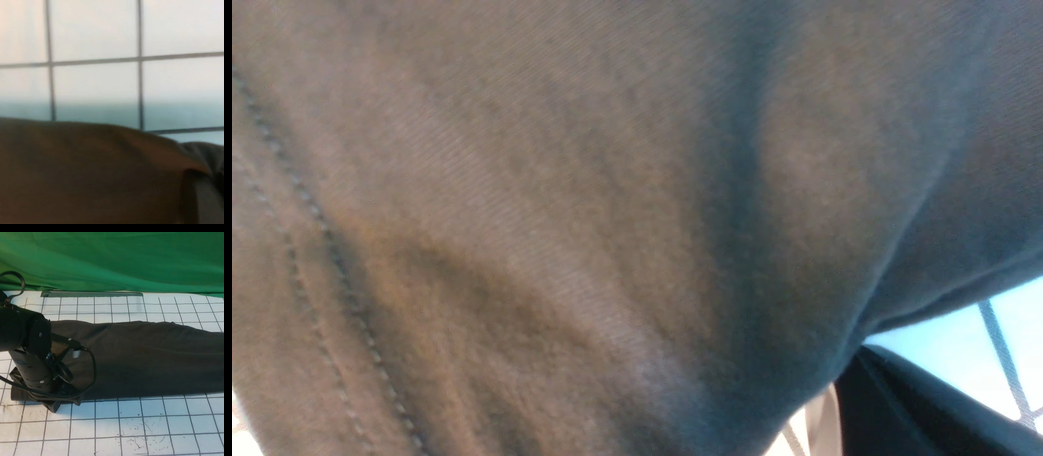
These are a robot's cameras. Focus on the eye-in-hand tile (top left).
1. For this image, determine the depth of the tablecloth @ (43,170). (in centimetres) Roughly is fine. Spell it out.
fifteen centimetres
2. Where along the depth axis is point (7,43), counting from the camera in centimetres? Roughly is fine. Spell it out.
fifteen centimetres
3. distance from camera to point (50,128) in centimetres? Roughly is fine. Spell it out.
fifteen centimetres
4. What distance separates point (122,169) from the camera in centimetres? Roughly is fine. Spell it out.
fifteen centimetres
5. Tell me the distance from the viewpoint to point (151,84). (in centimetres) Roughly is fine. Spell it out.
fifteen centimetres
6. Find the depth of point (77,139). (in centimetres) Roughly is fine. Spell it out.
fifteen centimetres
